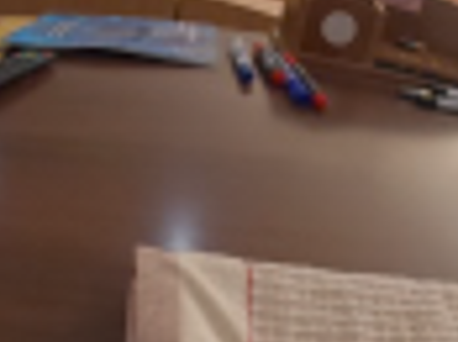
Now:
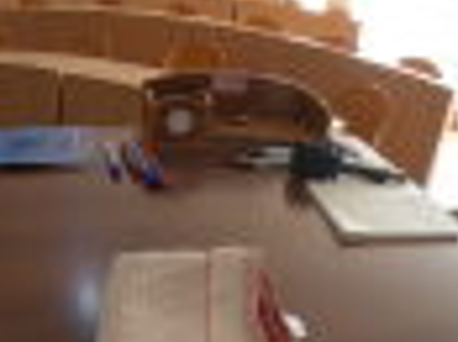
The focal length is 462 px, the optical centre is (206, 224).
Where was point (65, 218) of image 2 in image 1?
[159, 126]
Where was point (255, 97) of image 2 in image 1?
[430, 21]
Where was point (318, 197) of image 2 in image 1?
out of view
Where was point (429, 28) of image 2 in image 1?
out of view
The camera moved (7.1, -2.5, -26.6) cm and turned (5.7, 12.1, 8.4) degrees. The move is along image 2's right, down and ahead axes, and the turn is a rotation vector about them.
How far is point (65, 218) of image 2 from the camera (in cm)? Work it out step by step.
In image 1: (159, 126)
Lens distortion: small
Corrected for the turn = (159, 126) rotated by (-5.7, -12.1, -8.4) degrees = (47, 185)
Disparity in y = 185 - 218 = -33 px
Pixels from centre = 185 - 224 = -39 px
Depth = (focal length × move down - pixels from centre × move ahead) / disparity = (462 × (-2.5) - (-39) × (-26.6)) / (-33) = (-1155 - 1037.4) / (-33) = -2192.4 / (-33) = 66.4 cm
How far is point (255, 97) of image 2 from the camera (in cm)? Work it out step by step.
In image 1: (430, 21)
Lens distortion: too large to triangulate
Depth by eye ≈ 101.7 cm
